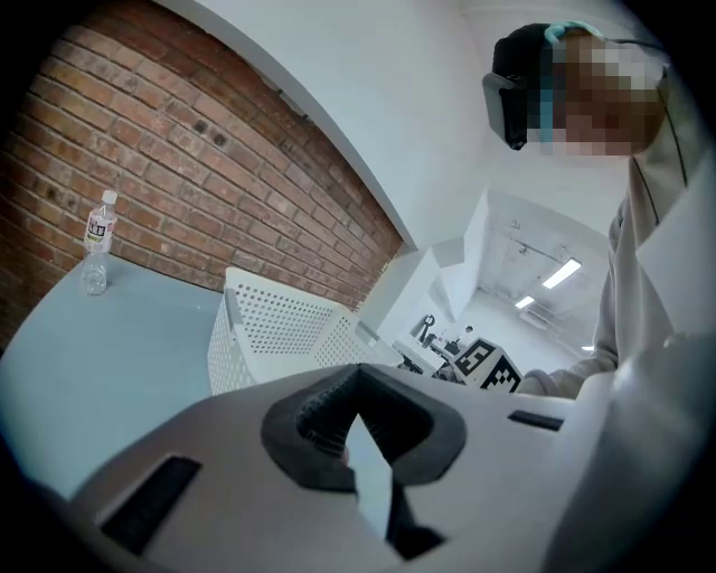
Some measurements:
**How far is pixel (267, 243) from me, looking through this camera in centimetres?**
57.9 cm

**The basket — depth in centimetres?**
40.8 cm

